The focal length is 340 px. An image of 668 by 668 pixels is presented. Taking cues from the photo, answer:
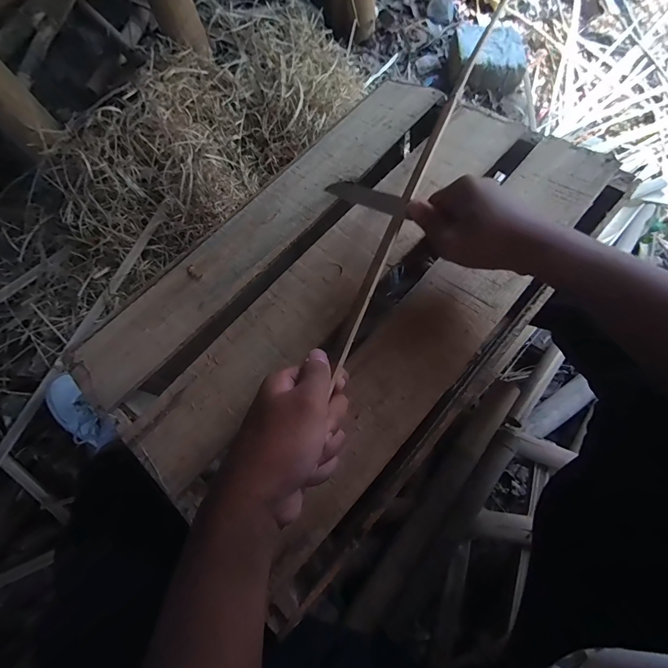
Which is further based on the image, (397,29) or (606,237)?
(397,29)

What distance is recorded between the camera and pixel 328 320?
36.7 centimetres

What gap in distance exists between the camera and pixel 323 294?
0.379m

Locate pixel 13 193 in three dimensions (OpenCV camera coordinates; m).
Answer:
(-0.878, -0.386, 0.941)

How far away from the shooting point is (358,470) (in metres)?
0.307

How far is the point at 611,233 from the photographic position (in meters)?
0.830

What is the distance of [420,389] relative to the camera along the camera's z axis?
0.329 meters

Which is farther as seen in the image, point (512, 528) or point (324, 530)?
point (512, 528)

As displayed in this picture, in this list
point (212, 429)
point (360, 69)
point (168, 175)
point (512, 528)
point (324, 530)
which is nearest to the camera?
point (324, 530)

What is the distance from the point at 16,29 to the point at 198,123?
2.045 feet

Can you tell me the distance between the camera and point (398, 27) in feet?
3.679

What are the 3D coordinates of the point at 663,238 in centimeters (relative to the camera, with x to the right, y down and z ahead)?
(81.7, -23.6, 85.0)

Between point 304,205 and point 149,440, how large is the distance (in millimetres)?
318

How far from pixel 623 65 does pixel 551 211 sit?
116.4 cm

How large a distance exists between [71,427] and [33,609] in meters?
0.312

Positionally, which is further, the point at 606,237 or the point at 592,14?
the point at 592,14

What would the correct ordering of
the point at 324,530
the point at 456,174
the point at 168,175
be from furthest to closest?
the point at 168,175 > the point at 456,174 > the point at 324,530

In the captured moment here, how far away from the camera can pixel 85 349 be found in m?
0.385

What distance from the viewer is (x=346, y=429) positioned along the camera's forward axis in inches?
12.50

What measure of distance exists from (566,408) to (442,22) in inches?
50.10

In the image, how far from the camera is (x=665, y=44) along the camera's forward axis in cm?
110.2

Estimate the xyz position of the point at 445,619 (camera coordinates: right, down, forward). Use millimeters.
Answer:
(180, 461, 553)

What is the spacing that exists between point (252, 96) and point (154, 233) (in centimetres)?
45.2
